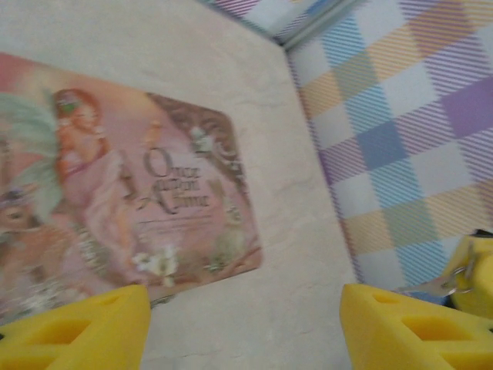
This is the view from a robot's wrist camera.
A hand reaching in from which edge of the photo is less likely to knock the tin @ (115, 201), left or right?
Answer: Right
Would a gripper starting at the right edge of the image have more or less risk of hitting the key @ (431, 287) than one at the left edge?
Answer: More
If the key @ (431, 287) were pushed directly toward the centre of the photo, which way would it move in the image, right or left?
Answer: Left
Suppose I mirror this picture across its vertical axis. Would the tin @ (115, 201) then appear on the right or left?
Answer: Right
